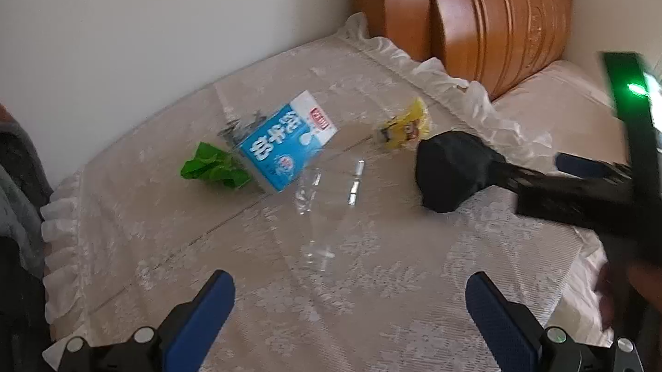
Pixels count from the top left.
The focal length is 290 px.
Prompt: Which object is physically narrower, the black crumpled bag at <452, 171> or the crumpled green wrapper?
Response: The crumpled green wrapper.

Prompt: When the crumpled green wrapper is moved to the black crumpled bag at <452, 171>, does it go right or left in the photo?
Response: Right.

Prompt: What displacement of the black crumpled bag at <452, 171>, in camera-frame left/right, up/down and forward/back, would make it coincide with the wooden headboard at <485, 4>?
Response: 25.1 centimetres right / 48.5 centimetres up / 27.8 centimetres forward.

Prompt: As the frame is displayed, does the wooden headboard at <485, 4> sit down or up from the yellow snack packet?
Response: Up.

Prompt: in this photo, which way does the crumpled green wrapper have to slide to end up at the yellow snack packet: right or left?
Response: Right.

